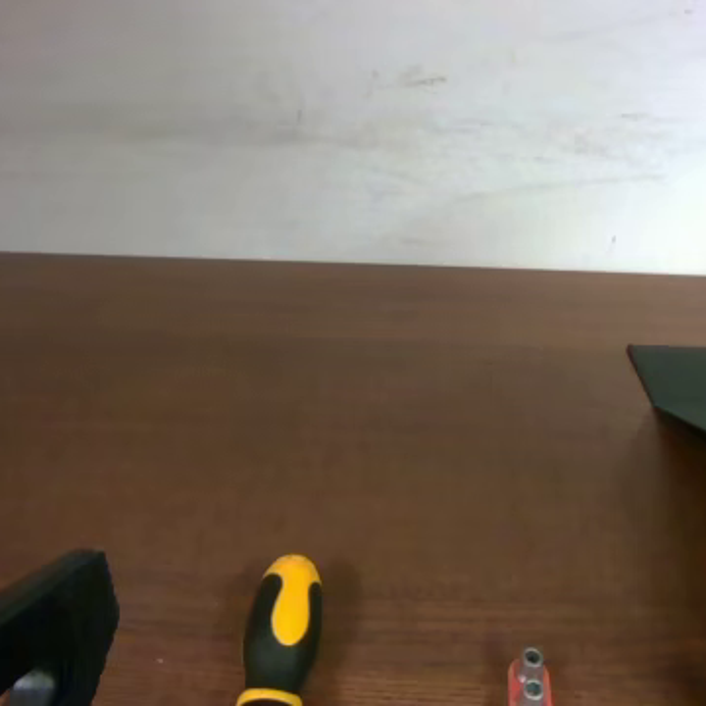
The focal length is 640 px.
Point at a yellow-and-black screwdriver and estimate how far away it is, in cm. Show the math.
Pixel: (285, 618)
Opposite edges: (246, 627), (318, 636)
Span in pixels = √((318 − 246)² + (636 − 627)²) = 73 px
Real span ≈ 2.8 cm
Depth = focal length × real span ÷ span in pixels = 640 × 2.8 ÷ 73 = 24.5 cm
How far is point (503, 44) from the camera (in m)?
0.527
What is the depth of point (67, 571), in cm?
8.4
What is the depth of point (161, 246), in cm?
63.0
